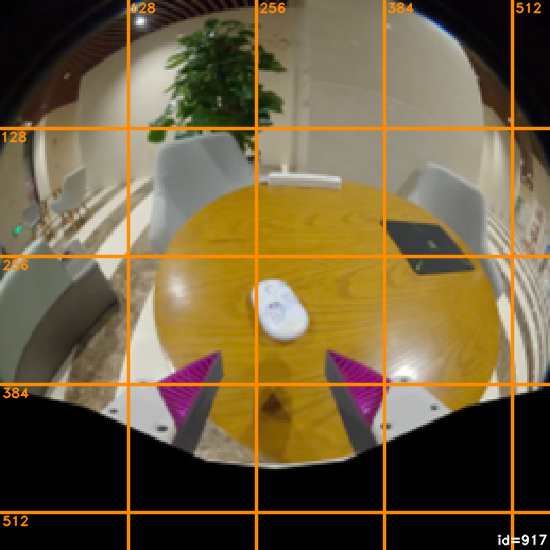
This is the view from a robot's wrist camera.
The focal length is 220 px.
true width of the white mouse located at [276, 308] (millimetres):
55
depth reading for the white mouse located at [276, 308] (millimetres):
276
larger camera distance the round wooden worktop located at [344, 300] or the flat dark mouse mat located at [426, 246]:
flat dark mouse mat
